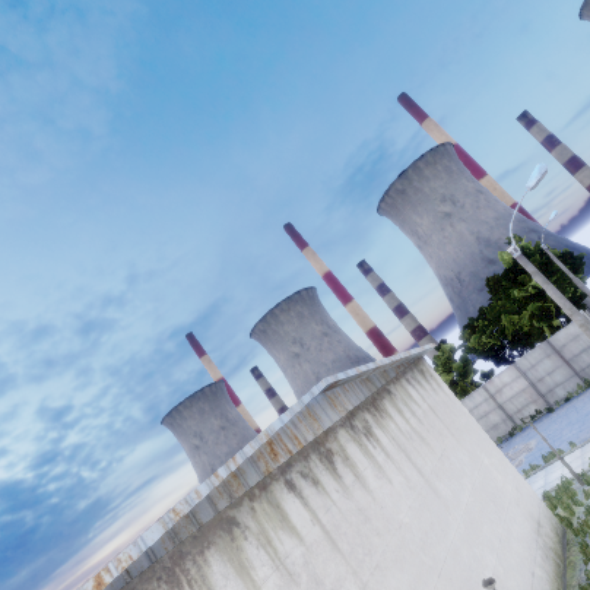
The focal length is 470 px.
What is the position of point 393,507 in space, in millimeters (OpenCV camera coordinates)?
(2375, 5062, 11028)

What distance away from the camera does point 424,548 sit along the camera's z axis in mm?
10751

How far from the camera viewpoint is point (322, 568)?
27.9 ft

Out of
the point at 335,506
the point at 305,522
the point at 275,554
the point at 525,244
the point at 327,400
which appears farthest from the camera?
the point at 525,244

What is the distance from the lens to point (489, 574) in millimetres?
11728

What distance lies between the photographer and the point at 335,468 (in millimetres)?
10620

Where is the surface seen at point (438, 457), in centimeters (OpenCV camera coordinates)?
(441, 496, 1402)

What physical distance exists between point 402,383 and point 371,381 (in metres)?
1.89

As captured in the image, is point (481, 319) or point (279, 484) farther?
point (481, 319)

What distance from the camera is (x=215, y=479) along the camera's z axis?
7.59 metres

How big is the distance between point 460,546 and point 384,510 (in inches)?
108

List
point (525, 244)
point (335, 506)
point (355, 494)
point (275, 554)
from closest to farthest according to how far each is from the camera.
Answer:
1. point (275, 554)
2. point (335, 506)
3. point (355, 494)
4. point (525, 244)

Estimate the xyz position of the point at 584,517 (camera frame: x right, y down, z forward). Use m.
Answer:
(10.52, 8.07, 16.46)

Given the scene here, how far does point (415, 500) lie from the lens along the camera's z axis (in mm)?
11792

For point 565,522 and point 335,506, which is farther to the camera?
point 565,522

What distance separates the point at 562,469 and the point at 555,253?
27.2 m

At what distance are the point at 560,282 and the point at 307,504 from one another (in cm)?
3359

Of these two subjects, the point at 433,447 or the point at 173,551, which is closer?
the point at 173,551

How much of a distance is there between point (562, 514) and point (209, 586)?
53.9 ft

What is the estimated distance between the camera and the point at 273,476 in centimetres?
926

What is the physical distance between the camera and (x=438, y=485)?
511 inches

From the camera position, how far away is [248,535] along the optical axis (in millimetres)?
8018

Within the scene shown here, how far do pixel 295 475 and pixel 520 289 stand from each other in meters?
29.5
